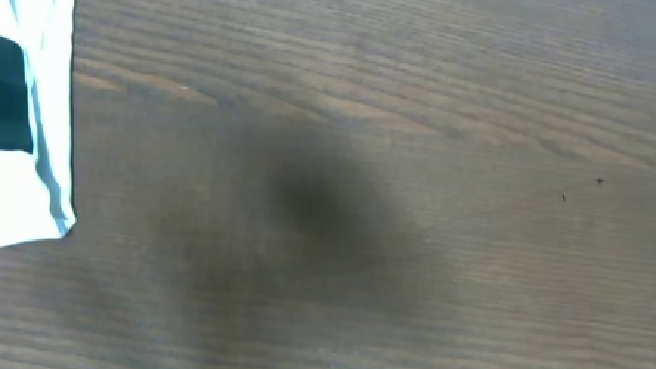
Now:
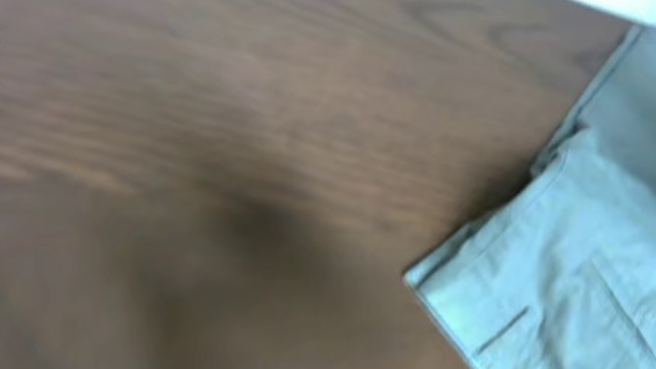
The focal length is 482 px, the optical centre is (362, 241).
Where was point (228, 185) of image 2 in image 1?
[299, 94]
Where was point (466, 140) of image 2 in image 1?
[536, 49]
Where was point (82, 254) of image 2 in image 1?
[168, 157]
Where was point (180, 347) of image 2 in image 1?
[261, 242]
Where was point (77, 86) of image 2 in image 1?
[155, 4]
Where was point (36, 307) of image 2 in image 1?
[132, 203]
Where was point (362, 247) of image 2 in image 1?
[431, 153]
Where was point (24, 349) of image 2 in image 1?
[124, 239]
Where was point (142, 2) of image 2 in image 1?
out of view
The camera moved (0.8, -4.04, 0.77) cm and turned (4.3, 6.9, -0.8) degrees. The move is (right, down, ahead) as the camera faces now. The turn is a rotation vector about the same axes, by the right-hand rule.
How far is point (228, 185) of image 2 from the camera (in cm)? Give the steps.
Same point in image 1: (299, 94)
Lens distortion: small
Corrected for the turn = (299, 94) rotated by (-4.3, -6.9, 0.8) degrees = (242, 129)
Shift in y = 129 - 185 = -56 px
Pixels from centre = 129 - 241 = -112 px
Depth = (focal length · move down - pixels from centre · move ahead) / shift = (482 · (-4.04) - (-112) · 0.77) / (-56) = (-1947.28 - (-86.24)) / (-56) = -1861.04 / (-56) = 33.2 cm
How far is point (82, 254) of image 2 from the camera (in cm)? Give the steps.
Same point in image 1: (168, 157)
Lens distortion: small
Corrected for the turn = (168, 157) rotated by (-4.3, -6.9, 0.8) degrees = (100, 187)
Shift in y = 187 - 254 = -67 px
Pixels from centre = 187 - 241 = -54 px
Depth = (focal length · move down - pixels from centre · move ahead) / shift = (482 · (-4.04) - (-54) · 0.77) / (-67) = (-1947.28 - (-41.58)) / (-67) = -1905.7 / (-67) = 28.4 cm
